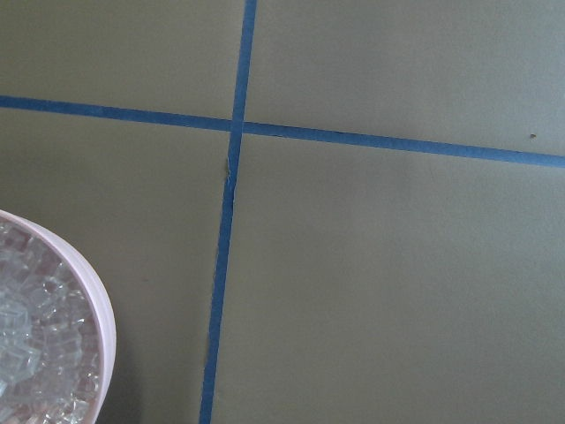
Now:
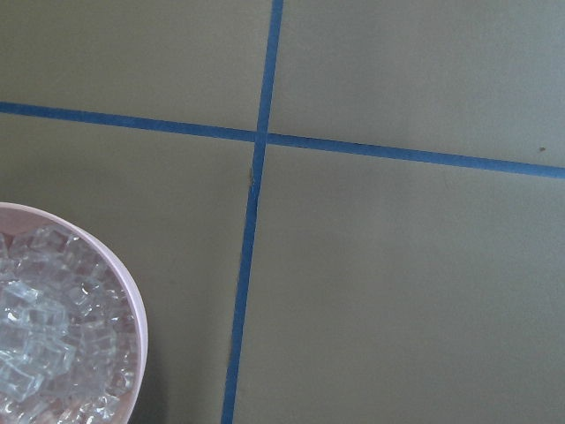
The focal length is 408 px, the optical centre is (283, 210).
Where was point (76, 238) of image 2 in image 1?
[36, 235]
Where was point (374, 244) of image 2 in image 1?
[357, 237]
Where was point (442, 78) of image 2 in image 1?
[428, 61]
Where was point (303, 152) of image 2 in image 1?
[281, 141]
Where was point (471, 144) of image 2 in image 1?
[458, 131]
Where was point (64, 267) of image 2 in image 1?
[26, 266]
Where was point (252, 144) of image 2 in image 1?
[228, 133]
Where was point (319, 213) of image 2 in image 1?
[298, 205]
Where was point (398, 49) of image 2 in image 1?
[381, 31]
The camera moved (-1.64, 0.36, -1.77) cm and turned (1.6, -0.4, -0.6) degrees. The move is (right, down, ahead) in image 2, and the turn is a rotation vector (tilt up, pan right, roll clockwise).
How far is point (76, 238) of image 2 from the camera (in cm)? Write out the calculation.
In image 1: (36, 235)
Lens distortion: small
Without the rotation = (36, 235) rotated by (-1.6, 0.4, 0.6) degrees = (39, 244)
Shift in x = 39 − 76 = -37 px
Pixels from centre = 39 − 283 = -244 px
Depth = (focal length × move right − pixels from centre × move ahead) / shift = (408 × (-1.64) − (-244) × (-1.77)) / (-37) = (-669.12 − 431.88) / (-37) = -1101 / (-37) = 29.8 cm
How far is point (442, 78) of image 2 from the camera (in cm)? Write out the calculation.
In image 1: (428, 61)
Lens distortion: small
Without the rotation = (428, 61) rotated by (-1.6, 0.4, 0.6) degrees = (431, 75)
Shift in x = 431 − 442 = -11 px
Pixels from centre = 431 − 283 = 148 px
Depth = (focal length × move right − pixels from centre × move ahead) / shift = (408 × (-1.64) − 148 × (-1.77)) / (-11) = (-669.12 − (-261.96)) / (-11) = -407.16 / (-11) = 37.0 cm
